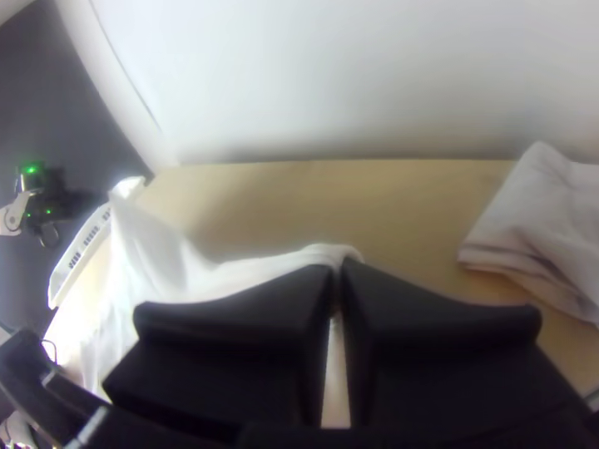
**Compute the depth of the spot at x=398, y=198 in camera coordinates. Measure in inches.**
13.6 inches

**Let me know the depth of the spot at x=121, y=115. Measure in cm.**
136.1 centimetres

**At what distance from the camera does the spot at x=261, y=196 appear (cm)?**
48.0 centimetres

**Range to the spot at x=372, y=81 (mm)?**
499 millimetres

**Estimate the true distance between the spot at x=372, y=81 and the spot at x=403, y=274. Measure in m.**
0.403 metres

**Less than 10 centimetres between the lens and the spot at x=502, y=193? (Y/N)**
N

